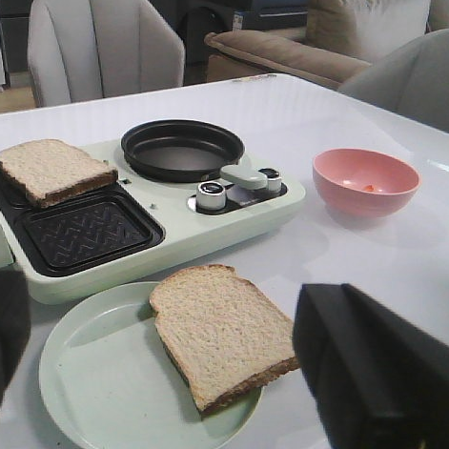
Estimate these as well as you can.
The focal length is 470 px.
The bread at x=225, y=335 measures 10.5 centimetres across.
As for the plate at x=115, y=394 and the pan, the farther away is the pan.
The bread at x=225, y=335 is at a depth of 40.2 centimetres.
